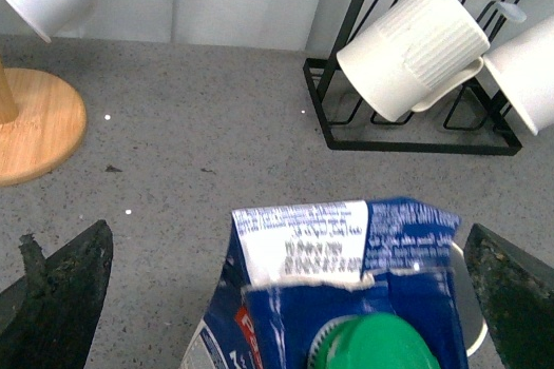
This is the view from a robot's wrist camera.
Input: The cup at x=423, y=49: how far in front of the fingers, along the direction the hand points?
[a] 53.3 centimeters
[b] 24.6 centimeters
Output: [b] 24.6 centimeters
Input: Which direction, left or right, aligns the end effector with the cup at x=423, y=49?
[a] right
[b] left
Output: [a] right
